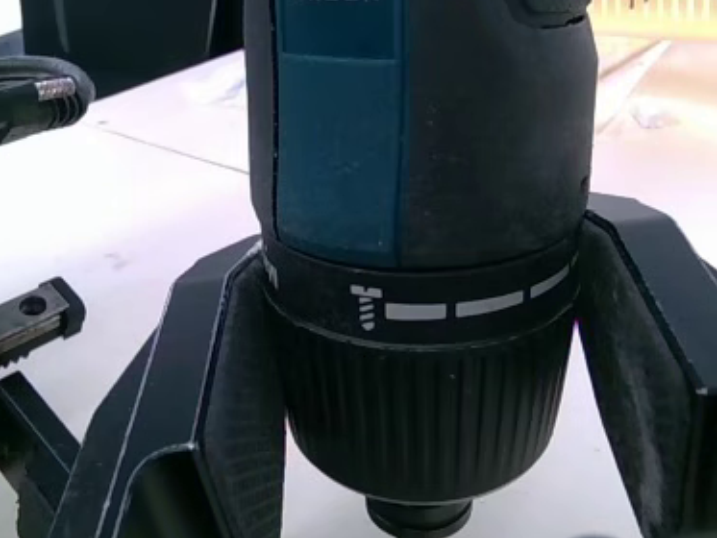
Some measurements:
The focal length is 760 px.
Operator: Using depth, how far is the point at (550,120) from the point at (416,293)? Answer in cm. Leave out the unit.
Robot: 2.1
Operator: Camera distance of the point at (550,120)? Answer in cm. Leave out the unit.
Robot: 7.1
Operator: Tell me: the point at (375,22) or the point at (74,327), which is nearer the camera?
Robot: point at (375,22)
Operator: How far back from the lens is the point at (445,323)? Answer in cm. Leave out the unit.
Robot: 7.6
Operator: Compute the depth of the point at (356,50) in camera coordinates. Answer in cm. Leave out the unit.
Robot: 6.6
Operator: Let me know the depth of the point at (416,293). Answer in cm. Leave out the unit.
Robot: 7.5
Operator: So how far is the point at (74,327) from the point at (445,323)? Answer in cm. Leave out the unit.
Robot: 11.1
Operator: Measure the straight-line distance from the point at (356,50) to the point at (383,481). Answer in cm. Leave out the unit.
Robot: 5.0
